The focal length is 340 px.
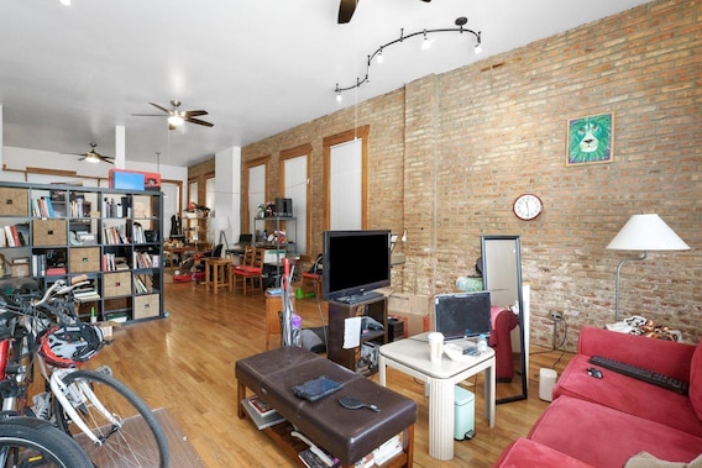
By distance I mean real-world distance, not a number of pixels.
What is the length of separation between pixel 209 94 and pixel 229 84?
530 millimetres

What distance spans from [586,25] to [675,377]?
10.7 feet

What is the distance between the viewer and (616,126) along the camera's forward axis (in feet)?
10.7

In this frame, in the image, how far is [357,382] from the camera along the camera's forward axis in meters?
1.96

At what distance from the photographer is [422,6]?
3.12 meters

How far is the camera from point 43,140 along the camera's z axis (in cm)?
762

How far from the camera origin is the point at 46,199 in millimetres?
3995

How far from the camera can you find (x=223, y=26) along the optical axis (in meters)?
3.38

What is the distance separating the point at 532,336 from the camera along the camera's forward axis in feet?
12.6

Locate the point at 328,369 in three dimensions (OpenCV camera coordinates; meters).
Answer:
(-0.15, 0.84, 2.10)

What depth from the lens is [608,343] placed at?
2.23m

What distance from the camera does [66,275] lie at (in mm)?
4104

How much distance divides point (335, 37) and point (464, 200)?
7.95 feet

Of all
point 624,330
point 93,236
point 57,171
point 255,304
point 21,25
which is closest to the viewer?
point 624,330

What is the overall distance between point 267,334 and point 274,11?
319cm

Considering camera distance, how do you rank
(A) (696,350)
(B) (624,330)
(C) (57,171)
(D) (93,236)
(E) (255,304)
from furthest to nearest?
(C) (57,171)
(E) (255,304)
(D) (93,236)
(B) (624,330)
(A) (696,350)

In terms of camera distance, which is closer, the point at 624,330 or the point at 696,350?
the point at 696,350

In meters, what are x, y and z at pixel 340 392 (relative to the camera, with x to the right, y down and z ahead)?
(-0.06, 0.85, 1.84)

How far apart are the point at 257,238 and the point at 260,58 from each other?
14.4 feet

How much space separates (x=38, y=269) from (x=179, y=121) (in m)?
2.73

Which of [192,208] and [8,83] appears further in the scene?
[192,208]

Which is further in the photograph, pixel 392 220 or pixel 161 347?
pixel 392 220

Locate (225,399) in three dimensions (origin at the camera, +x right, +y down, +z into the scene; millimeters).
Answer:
(-960, 1259, 2573)
